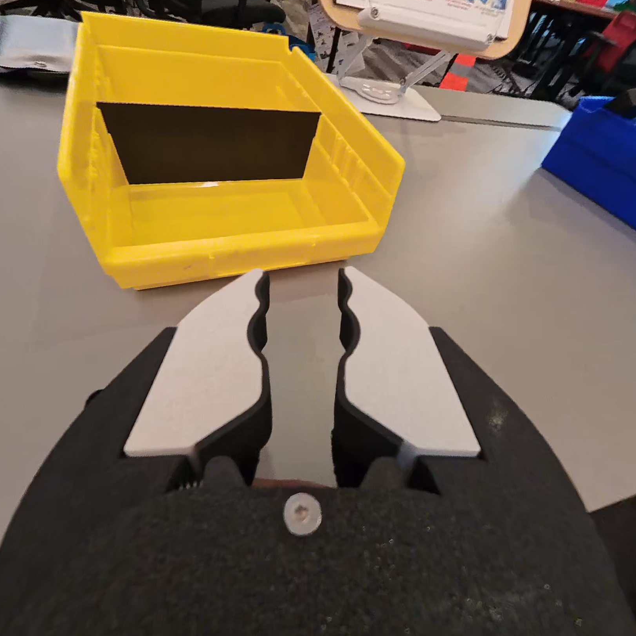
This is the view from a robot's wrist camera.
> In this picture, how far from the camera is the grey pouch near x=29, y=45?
370 mm
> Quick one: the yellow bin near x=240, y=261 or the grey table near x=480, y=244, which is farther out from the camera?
the grey table
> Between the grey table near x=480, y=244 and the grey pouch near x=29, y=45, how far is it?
621 mm
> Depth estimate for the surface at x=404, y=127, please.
520 mm
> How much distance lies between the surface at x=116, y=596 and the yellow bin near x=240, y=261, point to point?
200 mm
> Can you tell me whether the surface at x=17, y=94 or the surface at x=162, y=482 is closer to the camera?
the surface at x=162, y=482
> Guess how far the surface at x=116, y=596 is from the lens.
43 mm
